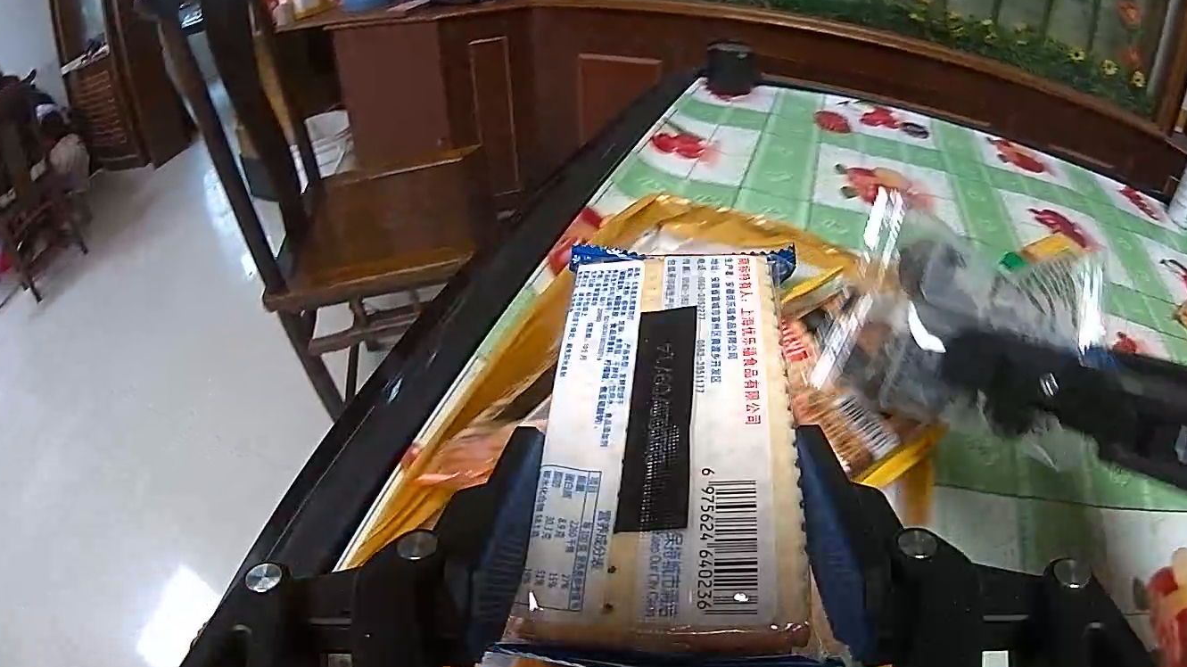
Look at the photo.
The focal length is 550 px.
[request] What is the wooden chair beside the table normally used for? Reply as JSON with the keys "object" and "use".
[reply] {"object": "wooden chair", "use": "sitting on"}
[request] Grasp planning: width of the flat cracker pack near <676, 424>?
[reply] 5.1 cm
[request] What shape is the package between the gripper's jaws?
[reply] It is a flat rectangle.
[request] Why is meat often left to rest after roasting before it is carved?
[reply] Resting helps the meat keep more of its juices when it is cut.
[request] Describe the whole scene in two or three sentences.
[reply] A black gripper holds a packaged snack with a barcode and Chinese text above a table with a green and white fruit-patterned cover. A yellow-edged container with more packets sits on the table, and another dark gripper-like tool is blurred on the right. Wooden furniture stands on a shiny pale floor to the left.
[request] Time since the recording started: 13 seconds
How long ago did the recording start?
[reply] The recording started 13 seconds ago.
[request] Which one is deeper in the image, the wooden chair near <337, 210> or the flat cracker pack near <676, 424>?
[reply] The wooden chair
